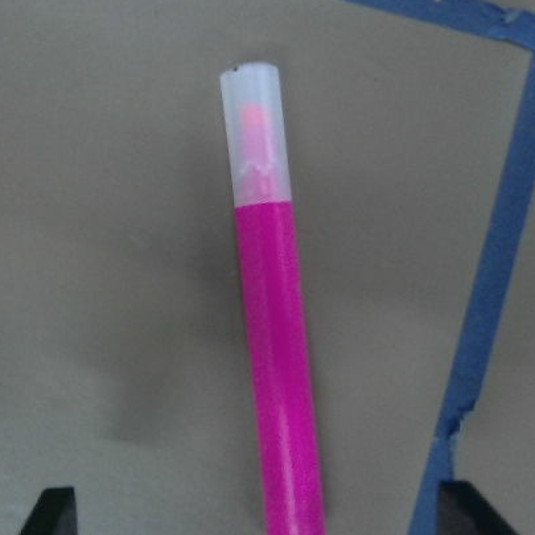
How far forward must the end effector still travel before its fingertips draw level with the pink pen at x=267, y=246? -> Roughly 0.8 centimetres ahead of the tips.
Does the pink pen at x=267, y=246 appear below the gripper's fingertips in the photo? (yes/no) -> No.
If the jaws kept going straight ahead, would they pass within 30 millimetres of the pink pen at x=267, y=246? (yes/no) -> no
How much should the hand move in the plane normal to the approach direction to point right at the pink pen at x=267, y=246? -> Move the gripper 0.4 centimetres right and 6.6 centimetres up.
